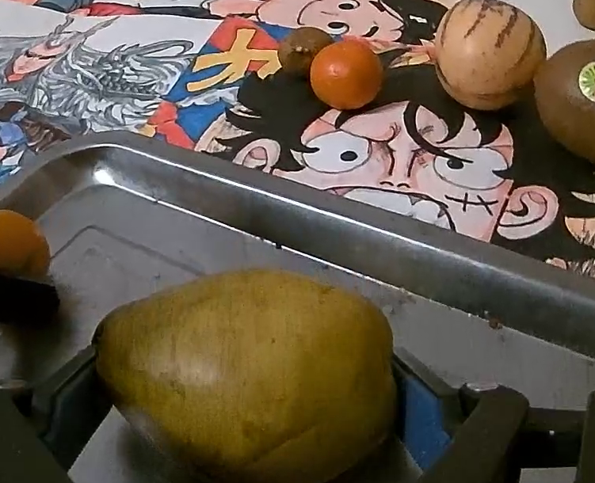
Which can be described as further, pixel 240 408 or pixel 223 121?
pixel 223 121

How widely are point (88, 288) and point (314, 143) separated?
0.116 meters

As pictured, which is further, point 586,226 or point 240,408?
point 586,226

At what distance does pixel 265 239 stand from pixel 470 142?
106mm

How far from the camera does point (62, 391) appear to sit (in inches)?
4.14

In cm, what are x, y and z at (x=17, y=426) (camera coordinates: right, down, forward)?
(-4.1, 2.8, 7.7)

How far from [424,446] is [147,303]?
0.066m

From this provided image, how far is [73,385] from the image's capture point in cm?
11.0

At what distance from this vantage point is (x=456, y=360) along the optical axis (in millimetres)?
174

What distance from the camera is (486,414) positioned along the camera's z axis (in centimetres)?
8.7

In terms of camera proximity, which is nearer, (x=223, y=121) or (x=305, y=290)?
(x=305, y=290)

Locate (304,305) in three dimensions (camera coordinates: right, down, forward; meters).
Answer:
(0.002, 0.013, 0.121)

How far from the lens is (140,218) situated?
229mm

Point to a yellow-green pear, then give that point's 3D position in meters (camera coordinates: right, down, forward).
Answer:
[247,374], at (-0.009, 0.026, 0.111)

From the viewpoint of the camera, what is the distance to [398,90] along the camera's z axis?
0.282 meters

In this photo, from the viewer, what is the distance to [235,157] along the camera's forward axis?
0.257m

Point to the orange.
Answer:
(1, 241)

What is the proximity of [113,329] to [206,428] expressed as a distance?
0.105ft

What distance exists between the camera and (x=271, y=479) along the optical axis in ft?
0.376
